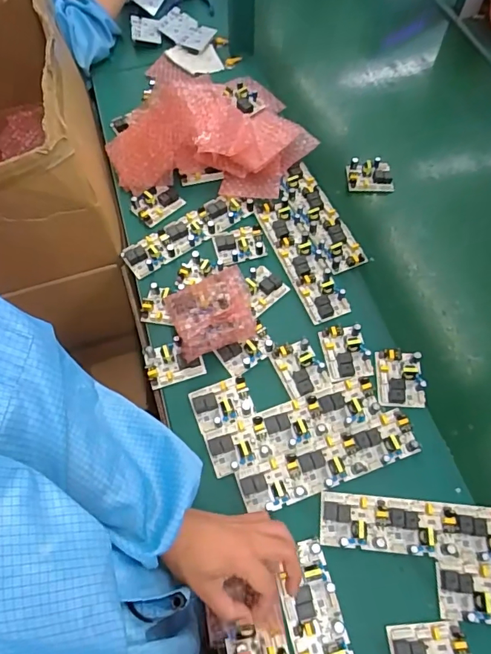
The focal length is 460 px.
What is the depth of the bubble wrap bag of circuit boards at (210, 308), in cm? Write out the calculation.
Opposite edges: (171, 323), (250, 294)
Physical size ≈ 11.7 cm
Size in the image = √((250 − 171)² + (323 − 294)²) = 84 px
Depth = focal length × physical size / size in the image = 460 × 11.7 / 84 = 64.1 cm
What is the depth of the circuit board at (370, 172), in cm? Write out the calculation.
Opposite edges: (346, 177), (392, 177)
Physical size ≈ 8.6 cm
Size in the image = 392 − 346 = 46 px
Depth = focal length × physical size / size in the image = 460 × 8.6 / 46 = 86.0 cm
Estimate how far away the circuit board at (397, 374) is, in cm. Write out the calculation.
Opposite edges: (398, 349), (398, 407)
Physical size ≈ 8.1 cm
Size in the image = 407 − 349 = 58 px
Depth = focal length × physical size / size in the image = 460 × 8.1 / 58 = 64.2 cm
